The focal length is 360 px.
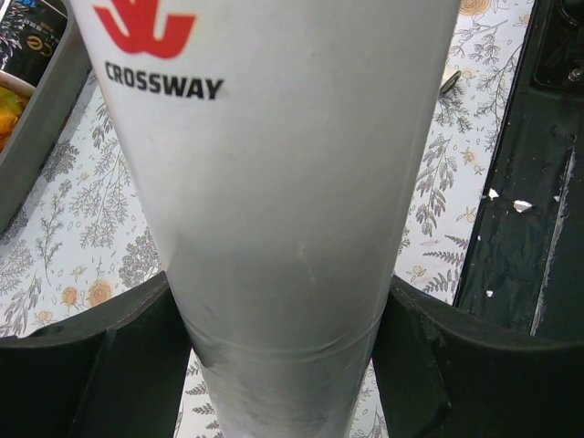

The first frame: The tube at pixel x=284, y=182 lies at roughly 0.060 m from the camera.
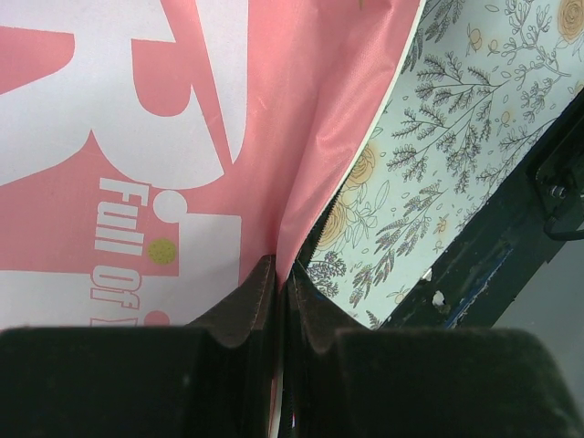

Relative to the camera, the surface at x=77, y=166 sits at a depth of 0.123 m.
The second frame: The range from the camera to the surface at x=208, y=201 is 0.138 m.
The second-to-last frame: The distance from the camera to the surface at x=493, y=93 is 0.372 m.
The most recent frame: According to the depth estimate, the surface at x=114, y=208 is 0.131 m from the camera.
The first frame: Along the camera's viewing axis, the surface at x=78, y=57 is 0.447 m out.
